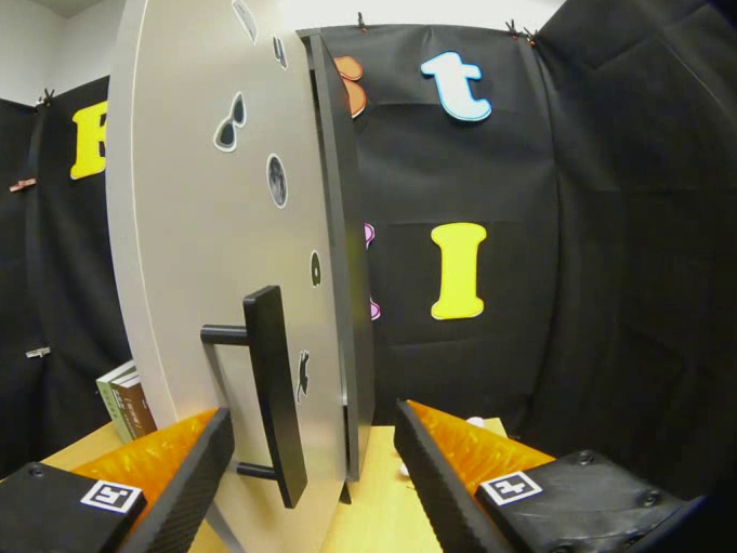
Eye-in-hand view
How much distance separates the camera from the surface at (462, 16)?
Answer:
35.4 in
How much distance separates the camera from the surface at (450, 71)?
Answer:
35.7 in
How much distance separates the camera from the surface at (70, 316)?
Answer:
34.6 in
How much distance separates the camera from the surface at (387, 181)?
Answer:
37.3 in
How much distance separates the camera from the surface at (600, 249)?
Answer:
34.9 in
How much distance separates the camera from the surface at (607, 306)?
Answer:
34.7 in
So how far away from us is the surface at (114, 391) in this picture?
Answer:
23.3 in
